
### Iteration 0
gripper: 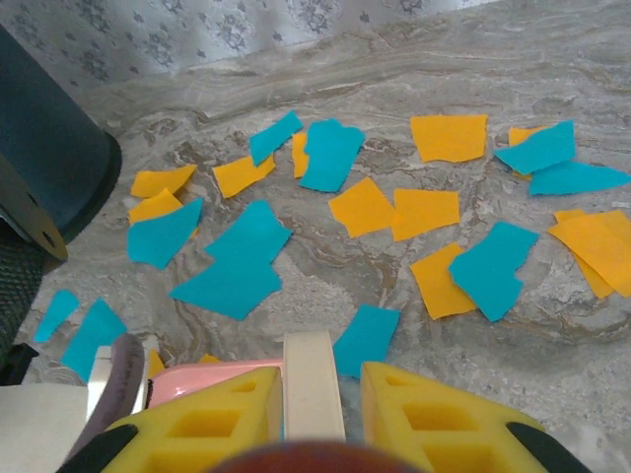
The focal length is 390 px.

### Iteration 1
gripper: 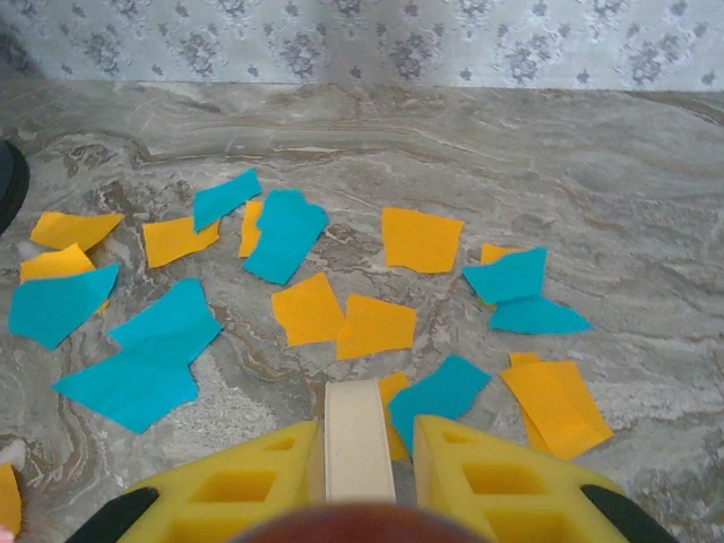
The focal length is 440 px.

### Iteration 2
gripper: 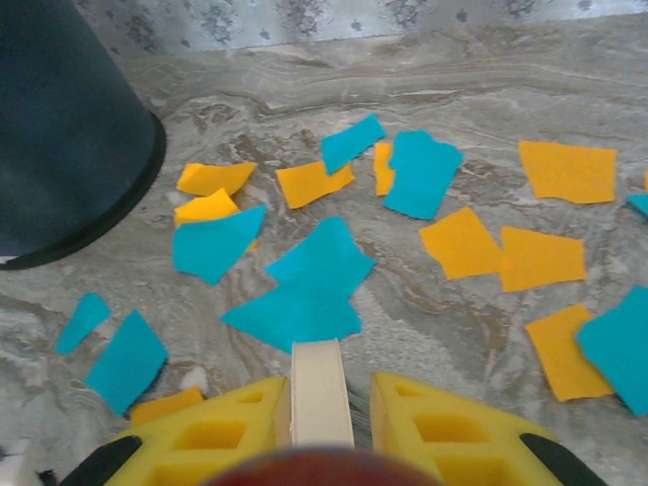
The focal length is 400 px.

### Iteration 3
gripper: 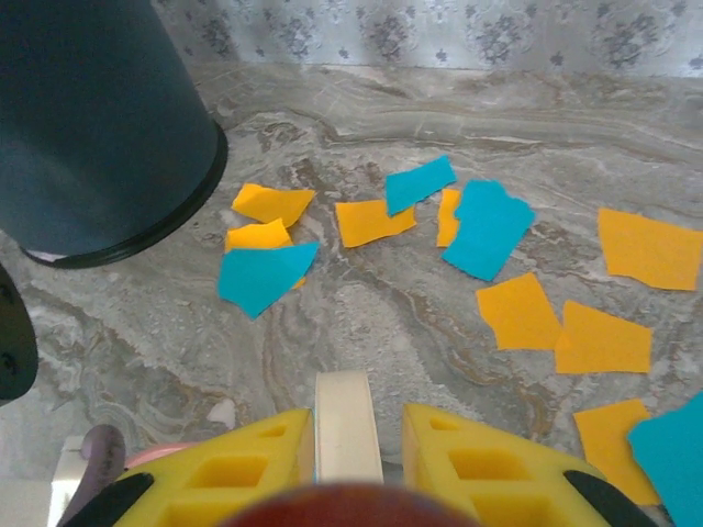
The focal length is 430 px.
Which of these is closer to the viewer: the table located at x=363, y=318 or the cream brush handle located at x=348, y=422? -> The cream brush handle
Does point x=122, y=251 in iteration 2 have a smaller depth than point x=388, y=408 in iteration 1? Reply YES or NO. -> NO
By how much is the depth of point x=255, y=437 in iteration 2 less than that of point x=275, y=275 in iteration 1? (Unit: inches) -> 11.0 in
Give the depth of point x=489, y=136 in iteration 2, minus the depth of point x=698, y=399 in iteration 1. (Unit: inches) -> 2.7 in
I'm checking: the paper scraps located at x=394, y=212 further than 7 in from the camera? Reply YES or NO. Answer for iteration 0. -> YES
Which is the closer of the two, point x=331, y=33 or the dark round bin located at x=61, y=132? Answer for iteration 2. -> The dark round bin located at x=61, y=132
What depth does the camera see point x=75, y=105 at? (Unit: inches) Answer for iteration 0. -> 17.2 in
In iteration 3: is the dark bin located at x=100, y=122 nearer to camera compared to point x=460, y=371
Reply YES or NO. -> NO
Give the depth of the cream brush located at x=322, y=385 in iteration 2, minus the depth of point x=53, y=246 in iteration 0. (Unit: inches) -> -1.2 in
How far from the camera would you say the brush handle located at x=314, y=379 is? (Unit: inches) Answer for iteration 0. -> 3.7 in
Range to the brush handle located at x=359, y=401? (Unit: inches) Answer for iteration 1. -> 4.1 in
